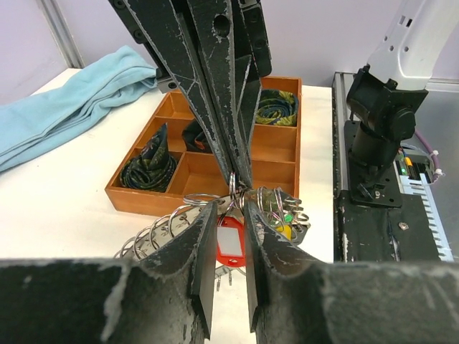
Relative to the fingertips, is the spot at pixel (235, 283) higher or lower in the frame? In the frame, the spot at pixel (235, 283) appears lower than the fingertips.
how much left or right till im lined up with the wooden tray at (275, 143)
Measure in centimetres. 7 cm right, approximately.
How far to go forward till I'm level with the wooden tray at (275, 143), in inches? The wooden tray at (275, 143): 10 in.
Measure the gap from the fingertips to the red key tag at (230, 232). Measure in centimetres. Roughly 2 cm.
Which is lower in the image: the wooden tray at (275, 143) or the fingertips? The fingertips are lower in the image.
